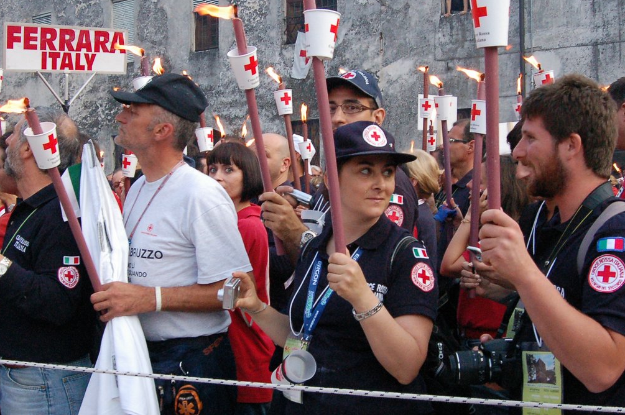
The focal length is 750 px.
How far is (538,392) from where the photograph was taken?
7.62ft

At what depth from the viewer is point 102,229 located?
3213mm

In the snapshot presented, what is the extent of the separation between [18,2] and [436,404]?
2329 centimetres

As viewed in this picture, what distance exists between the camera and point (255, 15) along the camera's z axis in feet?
61.7

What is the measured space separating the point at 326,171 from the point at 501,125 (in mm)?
3537

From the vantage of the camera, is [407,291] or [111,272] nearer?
[407,291]

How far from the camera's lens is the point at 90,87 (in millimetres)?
22340

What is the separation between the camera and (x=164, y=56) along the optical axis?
20.4 metres

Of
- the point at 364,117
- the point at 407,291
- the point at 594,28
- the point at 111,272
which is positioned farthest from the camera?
the point at 594,28

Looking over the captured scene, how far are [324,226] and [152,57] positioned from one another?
17282 mm

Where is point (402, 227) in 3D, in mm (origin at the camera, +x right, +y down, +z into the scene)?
(434, 94, 3591)

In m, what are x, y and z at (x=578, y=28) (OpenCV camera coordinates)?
(5.28, -3.56, 14.70)

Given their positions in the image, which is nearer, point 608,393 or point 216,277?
point 608,393

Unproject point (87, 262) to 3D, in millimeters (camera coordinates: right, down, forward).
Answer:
(-927, 227, 3094)

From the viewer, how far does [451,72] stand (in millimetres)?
15973

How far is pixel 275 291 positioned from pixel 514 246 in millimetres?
2291

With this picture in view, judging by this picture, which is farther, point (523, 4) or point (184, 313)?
point (523, 4)

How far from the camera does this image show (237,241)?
3.31 metres

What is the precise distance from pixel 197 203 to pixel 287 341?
78 centimetres

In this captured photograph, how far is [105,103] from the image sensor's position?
2146 centimetres

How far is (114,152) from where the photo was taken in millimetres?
20100

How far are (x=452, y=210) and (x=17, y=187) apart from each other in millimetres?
2546

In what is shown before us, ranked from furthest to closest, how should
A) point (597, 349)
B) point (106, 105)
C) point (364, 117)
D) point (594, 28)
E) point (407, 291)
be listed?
point (106, 105) → point (594, 28) → point (364, 117) → point (407, 291) → point (597, 349)
